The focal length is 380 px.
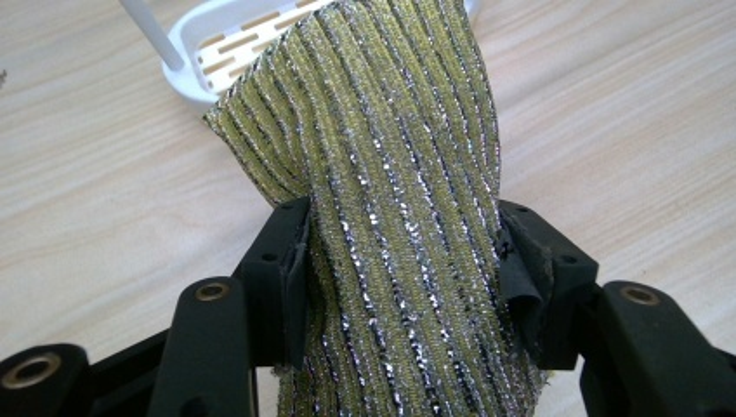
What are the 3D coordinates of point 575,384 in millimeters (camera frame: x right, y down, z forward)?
(78, 66, 139)

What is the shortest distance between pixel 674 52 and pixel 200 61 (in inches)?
9.54

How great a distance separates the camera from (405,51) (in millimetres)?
98

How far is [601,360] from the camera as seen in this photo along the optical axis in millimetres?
66

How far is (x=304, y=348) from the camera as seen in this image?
0.283ft

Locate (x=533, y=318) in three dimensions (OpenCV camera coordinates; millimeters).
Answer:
(35, 23, 79)

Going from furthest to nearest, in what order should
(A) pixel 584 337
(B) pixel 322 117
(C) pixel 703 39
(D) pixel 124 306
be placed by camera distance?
(C) pixel 703 39 → (D) pixel 124 306 → (B) pixel 322 117 → (A) pixel 584 337

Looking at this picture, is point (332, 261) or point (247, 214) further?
point (247, 214)

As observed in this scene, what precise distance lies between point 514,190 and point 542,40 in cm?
9.0

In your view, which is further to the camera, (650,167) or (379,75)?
(650,167)

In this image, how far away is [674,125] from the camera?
0.176 m

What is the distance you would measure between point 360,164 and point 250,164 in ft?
0.129

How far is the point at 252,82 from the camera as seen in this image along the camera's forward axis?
102 millimetres

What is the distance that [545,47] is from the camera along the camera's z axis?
0.645ft

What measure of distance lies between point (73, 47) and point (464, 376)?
0.888 feet

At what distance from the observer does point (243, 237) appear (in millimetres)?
169

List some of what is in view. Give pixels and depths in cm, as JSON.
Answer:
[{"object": "cloth", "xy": [400, 200], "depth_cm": 8.8}, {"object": "rack", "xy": [203, 52], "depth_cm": 19.2}]

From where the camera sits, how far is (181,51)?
0.574 ft
